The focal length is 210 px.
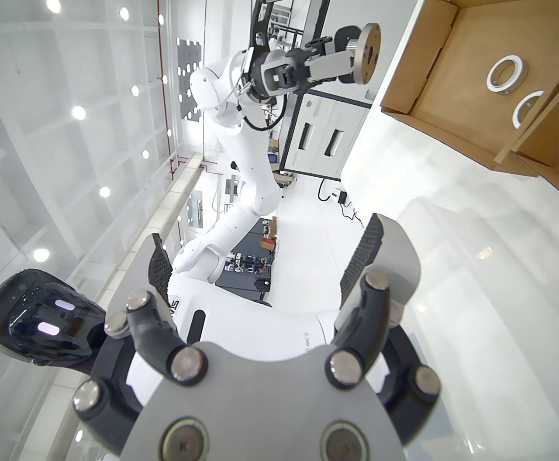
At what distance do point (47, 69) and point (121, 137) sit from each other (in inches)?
75.84

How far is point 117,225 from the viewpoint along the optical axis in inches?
203.42

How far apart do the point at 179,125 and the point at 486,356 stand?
25.778ft

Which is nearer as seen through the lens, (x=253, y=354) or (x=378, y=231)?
(x=378, y=231)

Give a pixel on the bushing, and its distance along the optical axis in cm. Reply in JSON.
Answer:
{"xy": [367, 53], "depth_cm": 19.9}

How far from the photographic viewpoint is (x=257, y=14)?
0.835 feet

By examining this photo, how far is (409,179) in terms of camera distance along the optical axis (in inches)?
17.00

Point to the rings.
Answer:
(506, 74)

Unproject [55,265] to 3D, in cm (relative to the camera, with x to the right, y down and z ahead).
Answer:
(-405.2, 82.3, 378.9)

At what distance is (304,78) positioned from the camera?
0.24 meters

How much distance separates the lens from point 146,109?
5.43 meters

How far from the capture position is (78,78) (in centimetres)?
349.8

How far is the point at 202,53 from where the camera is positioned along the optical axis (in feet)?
18.46

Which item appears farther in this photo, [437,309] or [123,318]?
[437,309]

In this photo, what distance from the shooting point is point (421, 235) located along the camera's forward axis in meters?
0.38

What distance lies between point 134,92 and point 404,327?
653.3 cm

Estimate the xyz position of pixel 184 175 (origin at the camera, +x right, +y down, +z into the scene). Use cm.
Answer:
(-277.7, -149.4, 682.3)

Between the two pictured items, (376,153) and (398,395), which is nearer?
(398,395)

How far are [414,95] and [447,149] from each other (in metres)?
0.16
